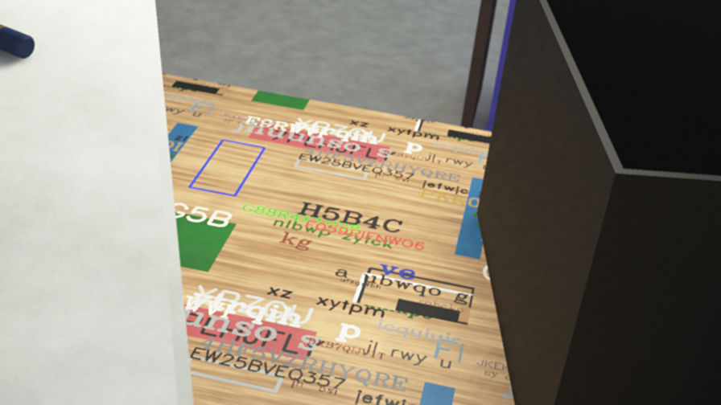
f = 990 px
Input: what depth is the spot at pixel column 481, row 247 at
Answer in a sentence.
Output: The spot at pixel column 481, row 247 appears at a camera distance of 80.0cm.
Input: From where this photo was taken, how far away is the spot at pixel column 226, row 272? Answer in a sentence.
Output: The depth of the spot at pixel column 226, row 272 is 74.2cm.
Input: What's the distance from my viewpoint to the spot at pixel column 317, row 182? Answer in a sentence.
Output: The picture puts the spot at pixel column 317, row 182 at a depth of 86.1cm.
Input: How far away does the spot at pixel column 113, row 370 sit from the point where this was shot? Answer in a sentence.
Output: The spot at pixel column 113, row 370 lies at roughly 25.9cm from the camera.
